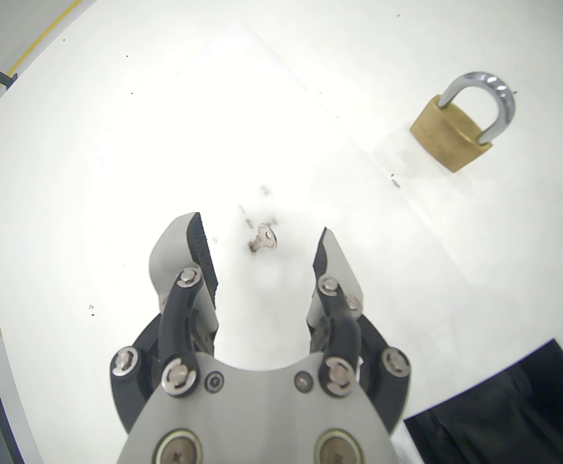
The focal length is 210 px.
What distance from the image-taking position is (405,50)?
16.0cm

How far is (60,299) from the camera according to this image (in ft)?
0.68

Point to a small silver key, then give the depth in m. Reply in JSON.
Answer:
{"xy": [264, 237], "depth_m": 0.165}

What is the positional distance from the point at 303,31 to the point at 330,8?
3.4cm

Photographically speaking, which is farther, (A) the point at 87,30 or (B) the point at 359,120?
(A) the point at 87,30

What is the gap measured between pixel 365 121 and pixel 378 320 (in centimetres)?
15.0

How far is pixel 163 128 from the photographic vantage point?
20.3cm

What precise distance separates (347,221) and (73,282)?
26.9cm

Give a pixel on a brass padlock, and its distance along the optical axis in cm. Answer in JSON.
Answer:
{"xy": [458, 132], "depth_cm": 12.5}

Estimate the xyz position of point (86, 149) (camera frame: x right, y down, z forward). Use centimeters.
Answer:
(-20.0, -9.5, 22.3)

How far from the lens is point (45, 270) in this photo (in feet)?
0.71

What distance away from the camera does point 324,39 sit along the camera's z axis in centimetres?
17.7

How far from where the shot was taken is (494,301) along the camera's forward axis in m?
0.13

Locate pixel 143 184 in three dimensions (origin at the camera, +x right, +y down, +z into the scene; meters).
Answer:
(-0.118, -0.048, 0.200)

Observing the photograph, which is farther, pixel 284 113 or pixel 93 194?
pixel 93 194

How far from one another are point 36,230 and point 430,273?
39.3cm

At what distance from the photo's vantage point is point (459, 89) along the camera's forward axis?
4.43 inches

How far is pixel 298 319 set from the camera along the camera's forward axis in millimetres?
156

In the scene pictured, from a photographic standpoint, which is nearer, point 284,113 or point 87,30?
point 284,113
